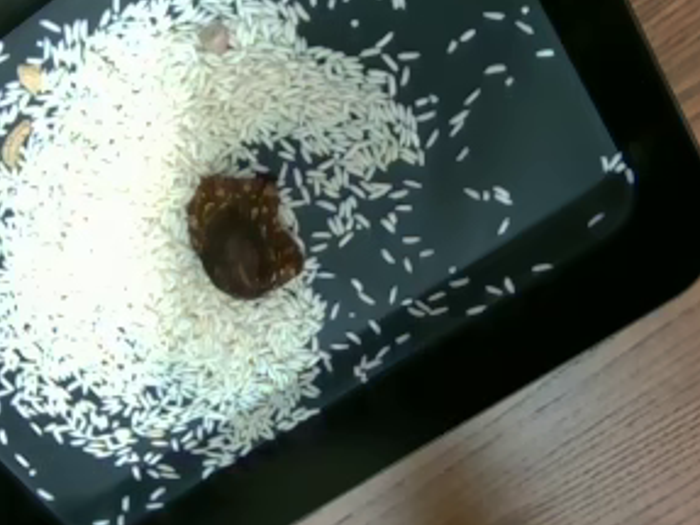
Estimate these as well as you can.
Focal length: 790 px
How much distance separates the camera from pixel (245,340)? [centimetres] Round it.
28
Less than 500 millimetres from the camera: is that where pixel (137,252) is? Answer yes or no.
yes
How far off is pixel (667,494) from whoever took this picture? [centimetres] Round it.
33
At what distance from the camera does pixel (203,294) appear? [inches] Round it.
11
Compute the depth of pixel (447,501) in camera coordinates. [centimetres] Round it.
32
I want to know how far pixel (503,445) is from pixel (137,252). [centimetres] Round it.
16
